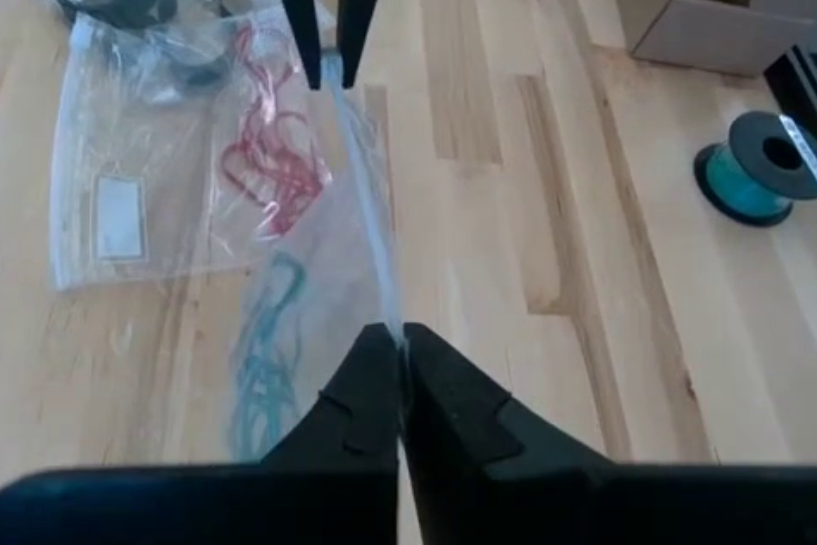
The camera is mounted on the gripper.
Find the true width of the white label at (118, 233). [cm] Just the number. 2.4
From this vantage point, how far off is the white label at (118, 233)? [cm] Just the number. 29.1
Based on this photo, what's the distance between the cardboard box at (719, 9) and the white label at (118, 233)? [cm] Just the number. 41.3
